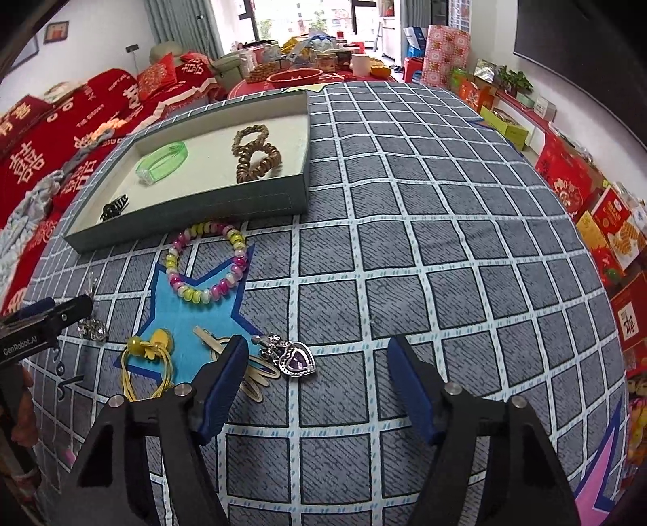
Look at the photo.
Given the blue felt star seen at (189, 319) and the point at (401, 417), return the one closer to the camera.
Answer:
point at (401, 417)
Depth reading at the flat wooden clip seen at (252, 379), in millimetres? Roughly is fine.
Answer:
121
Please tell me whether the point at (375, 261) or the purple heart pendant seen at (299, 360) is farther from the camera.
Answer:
point at (375, 261)
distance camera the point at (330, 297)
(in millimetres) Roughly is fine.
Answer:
141
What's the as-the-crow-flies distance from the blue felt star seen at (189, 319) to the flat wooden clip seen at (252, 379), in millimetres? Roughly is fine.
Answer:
59
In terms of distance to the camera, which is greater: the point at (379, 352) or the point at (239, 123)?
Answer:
point at (239, 123)
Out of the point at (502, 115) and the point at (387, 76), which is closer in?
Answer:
point at (387, 76)
